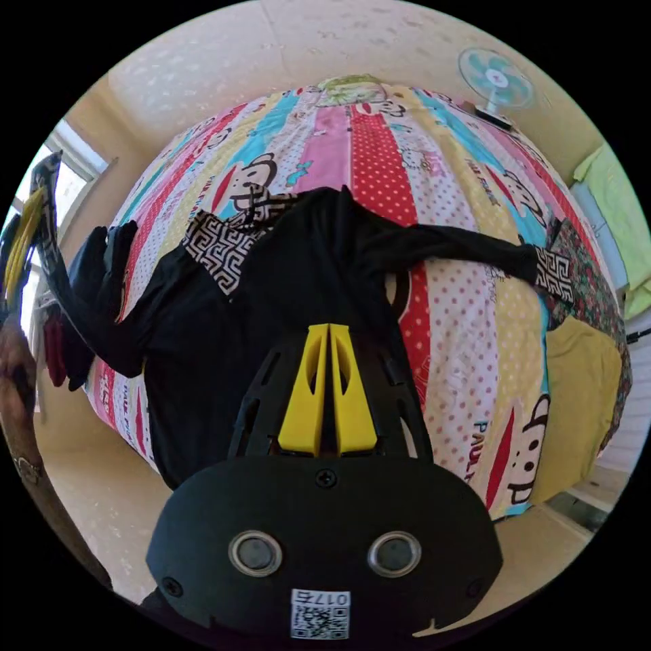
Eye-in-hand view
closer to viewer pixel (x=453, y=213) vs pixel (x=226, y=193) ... pixel (x=453, y=213)
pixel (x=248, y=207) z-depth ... 28 centimeters
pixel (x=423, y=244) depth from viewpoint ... 20 centimeters
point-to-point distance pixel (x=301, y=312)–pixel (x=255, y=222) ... 17 centimeters
